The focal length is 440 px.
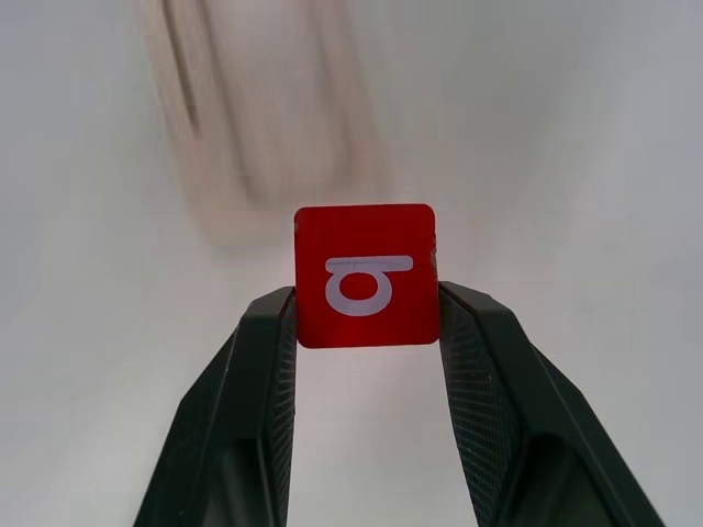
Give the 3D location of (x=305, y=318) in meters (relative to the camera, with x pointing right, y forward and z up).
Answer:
(-0.009, 0.093, -0.012)

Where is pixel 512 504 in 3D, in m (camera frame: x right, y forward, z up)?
(0.024, 0.062, -0.035)

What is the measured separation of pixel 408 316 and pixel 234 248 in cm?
6.6

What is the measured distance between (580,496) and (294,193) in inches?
4.36

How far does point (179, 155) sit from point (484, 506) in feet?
0.41

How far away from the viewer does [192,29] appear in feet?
0.46

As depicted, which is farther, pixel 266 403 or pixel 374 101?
pixel 374 101

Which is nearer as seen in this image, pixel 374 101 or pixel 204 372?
pixel 204 372

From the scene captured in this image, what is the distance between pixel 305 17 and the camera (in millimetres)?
142

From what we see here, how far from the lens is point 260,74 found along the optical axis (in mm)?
142

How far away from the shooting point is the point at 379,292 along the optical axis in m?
0.09

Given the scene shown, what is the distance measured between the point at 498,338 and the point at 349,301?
3.4cm

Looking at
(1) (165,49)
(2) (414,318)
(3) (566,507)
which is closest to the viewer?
(3) (566,507)

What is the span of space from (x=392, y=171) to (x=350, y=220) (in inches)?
2.02

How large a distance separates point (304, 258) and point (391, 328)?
24 millimetres

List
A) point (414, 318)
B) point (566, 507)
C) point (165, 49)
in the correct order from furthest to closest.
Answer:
point (165, 49), point (414, 318), point (566, 507)

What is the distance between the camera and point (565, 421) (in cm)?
5.8

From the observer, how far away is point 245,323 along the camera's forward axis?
75 mm

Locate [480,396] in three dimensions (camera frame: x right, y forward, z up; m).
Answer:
(0.022, 0.070, -0.022)

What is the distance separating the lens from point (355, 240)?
9.6cm

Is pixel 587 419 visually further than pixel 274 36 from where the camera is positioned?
No

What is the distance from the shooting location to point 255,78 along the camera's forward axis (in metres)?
0.14

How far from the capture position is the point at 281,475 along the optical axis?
67mm
